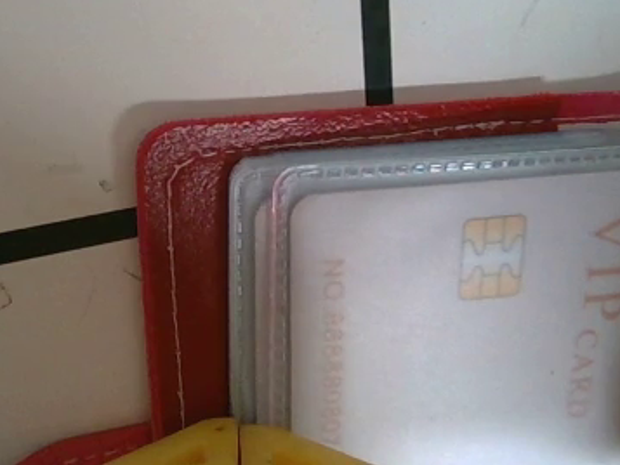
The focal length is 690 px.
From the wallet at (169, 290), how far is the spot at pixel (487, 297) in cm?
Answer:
4.1
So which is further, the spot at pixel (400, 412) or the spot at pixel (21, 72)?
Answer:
spot at pixel (400, 412)
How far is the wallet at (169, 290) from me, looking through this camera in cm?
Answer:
8.6
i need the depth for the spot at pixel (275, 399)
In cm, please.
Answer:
9.0
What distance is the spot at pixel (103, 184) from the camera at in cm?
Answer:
8.1
